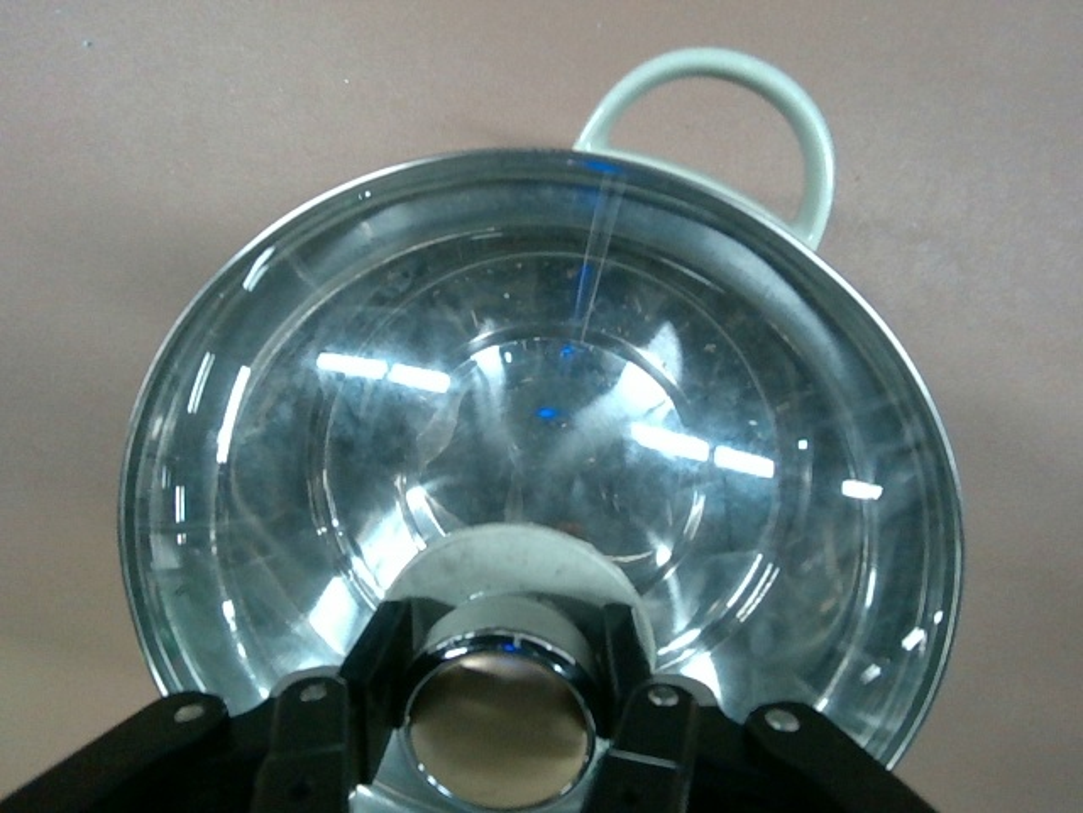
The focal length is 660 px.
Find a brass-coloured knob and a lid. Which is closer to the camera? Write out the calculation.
Brass-coloured knob: pixel (500, 727), depth ≈ 13.5 cm
Lid: pixel (559, 425), depth ≈ 22.7 cm
Comparison: 13.5 < 22.7
Answer: brass-coloured knob
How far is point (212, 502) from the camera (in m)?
0.21
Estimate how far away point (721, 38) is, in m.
0.27
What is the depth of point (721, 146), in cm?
28.2
